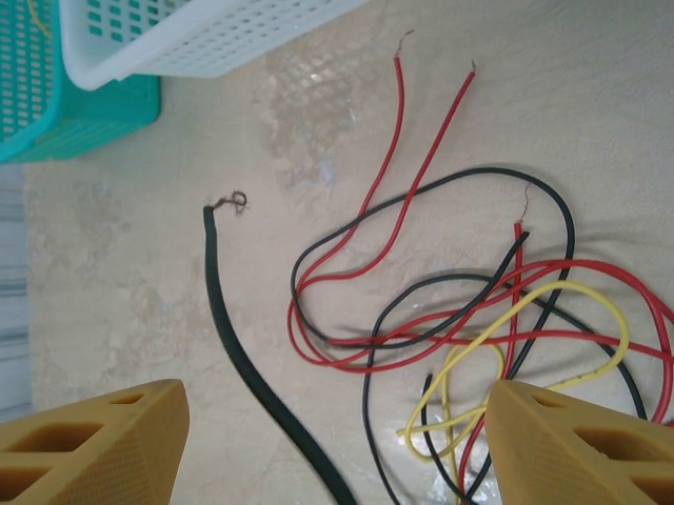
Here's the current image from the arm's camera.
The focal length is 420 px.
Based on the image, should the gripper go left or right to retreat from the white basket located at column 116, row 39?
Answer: Right
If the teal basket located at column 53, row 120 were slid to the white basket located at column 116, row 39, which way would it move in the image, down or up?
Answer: Up
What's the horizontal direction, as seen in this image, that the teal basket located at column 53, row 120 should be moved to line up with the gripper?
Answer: Right
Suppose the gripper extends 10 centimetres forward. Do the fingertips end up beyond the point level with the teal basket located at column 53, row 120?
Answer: No
